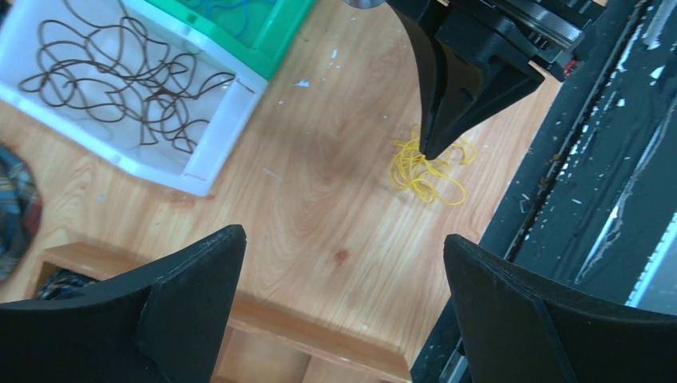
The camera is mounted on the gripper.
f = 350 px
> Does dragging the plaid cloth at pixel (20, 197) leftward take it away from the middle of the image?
Yes.
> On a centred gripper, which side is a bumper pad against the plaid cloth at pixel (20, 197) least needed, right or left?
Right.
